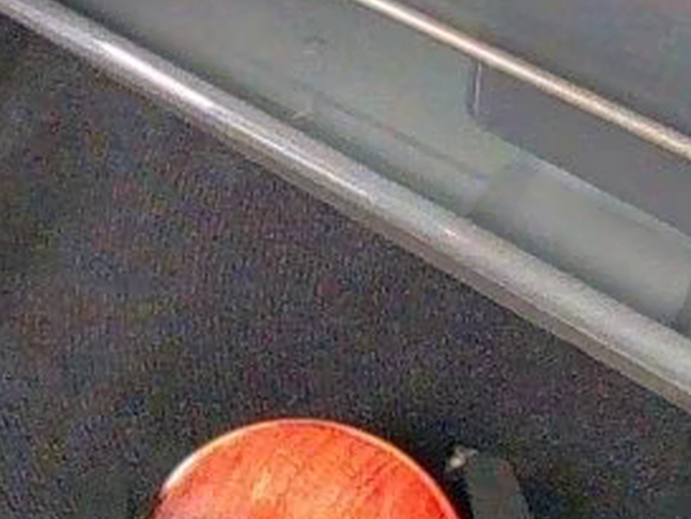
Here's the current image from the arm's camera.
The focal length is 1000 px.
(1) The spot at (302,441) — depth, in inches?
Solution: 6.3 inches.
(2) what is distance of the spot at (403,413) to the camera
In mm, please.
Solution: 203 millimetres.
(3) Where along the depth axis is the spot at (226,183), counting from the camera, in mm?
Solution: 218 millimetres.
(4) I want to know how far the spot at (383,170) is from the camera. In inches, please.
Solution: 8.3 inches.
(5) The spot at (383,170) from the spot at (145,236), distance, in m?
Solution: 0.053 metres.
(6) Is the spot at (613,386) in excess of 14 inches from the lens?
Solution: Nope.
